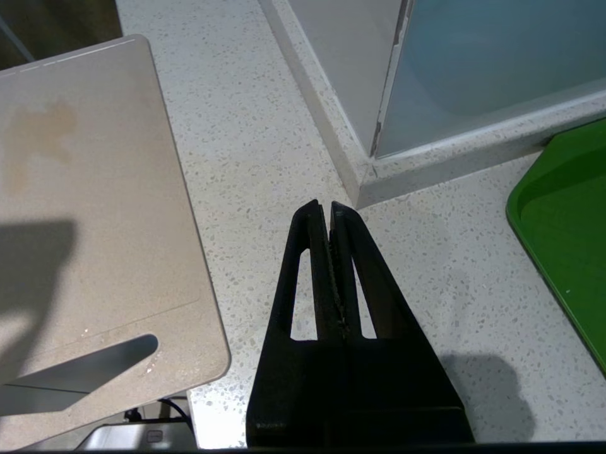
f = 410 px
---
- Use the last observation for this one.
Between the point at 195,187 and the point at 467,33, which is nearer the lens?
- The point at 467,33
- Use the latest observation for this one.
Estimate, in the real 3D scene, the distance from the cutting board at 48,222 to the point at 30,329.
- 9.3 cm
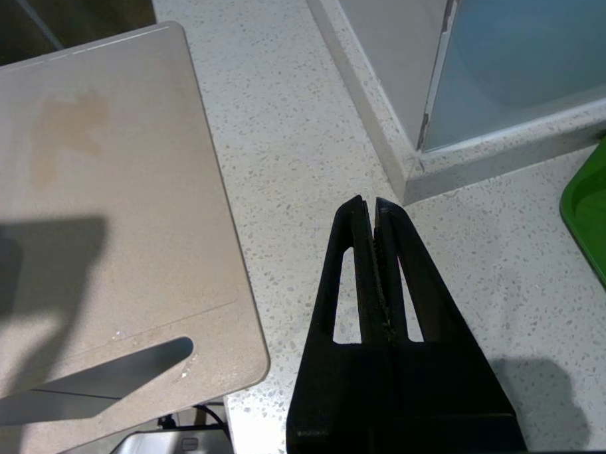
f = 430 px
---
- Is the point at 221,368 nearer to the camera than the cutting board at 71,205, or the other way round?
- The point at 221,368
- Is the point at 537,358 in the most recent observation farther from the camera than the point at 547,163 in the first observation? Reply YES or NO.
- NO
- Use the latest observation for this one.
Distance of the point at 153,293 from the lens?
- 32.8 cm
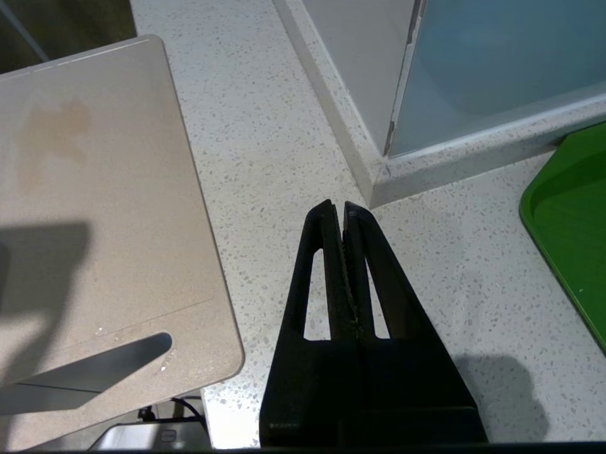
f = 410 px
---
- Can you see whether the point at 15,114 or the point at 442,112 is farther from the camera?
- The point at 15,114
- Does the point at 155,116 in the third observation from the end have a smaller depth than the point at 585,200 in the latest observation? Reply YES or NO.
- NO
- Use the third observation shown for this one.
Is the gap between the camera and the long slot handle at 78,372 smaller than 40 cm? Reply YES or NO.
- YES
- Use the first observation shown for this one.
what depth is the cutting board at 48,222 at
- 34.2 cm
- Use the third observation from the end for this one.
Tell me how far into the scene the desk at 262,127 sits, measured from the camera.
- 39.1 cm
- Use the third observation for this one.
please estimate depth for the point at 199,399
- 28.9 cm
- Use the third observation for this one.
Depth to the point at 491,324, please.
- 30.1 cm
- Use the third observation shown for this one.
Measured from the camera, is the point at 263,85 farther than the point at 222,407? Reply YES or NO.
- YES
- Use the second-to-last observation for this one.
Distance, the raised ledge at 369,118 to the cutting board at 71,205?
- 25.9 cm
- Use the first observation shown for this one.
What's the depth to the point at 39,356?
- 29.3 cm
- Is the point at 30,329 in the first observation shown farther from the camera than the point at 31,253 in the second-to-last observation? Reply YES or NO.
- NO
